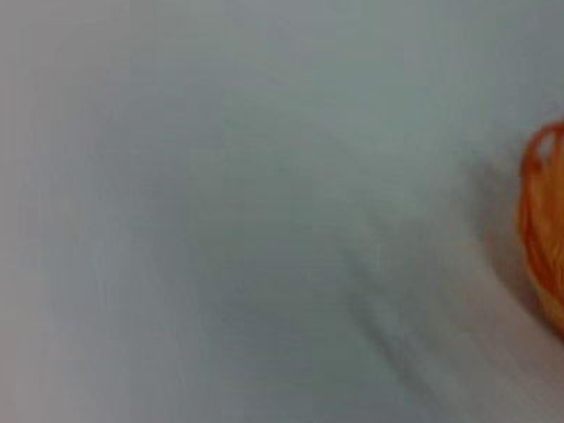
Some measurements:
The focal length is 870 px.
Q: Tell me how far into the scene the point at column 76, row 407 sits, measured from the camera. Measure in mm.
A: 255 mm
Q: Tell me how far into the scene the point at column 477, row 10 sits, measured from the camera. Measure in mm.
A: 423 mm
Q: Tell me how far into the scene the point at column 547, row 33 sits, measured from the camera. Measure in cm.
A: 42.4 cm
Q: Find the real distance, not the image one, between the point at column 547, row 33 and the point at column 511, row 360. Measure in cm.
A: 19.3 cm
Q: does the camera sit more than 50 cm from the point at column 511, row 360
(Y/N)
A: N
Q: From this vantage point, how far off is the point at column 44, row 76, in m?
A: 0.337 m
